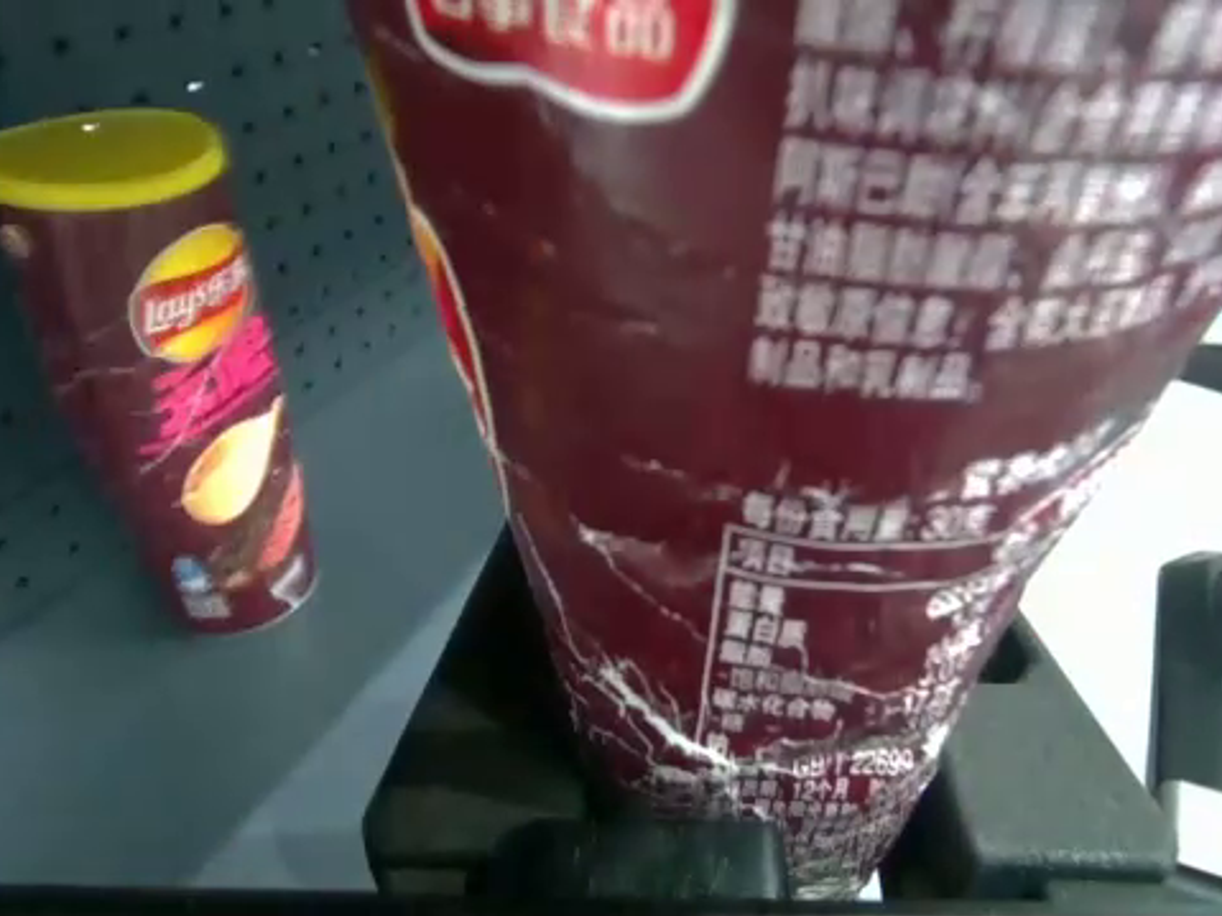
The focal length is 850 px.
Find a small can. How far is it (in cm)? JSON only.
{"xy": [156, 384], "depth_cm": 28.2}
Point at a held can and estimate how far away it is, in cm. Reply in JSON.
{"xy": [858, 437], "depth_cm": 4.5}
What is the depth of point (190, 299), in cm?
27.5
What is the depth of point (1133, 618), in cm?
52.9
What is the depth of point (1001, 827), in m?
0.07
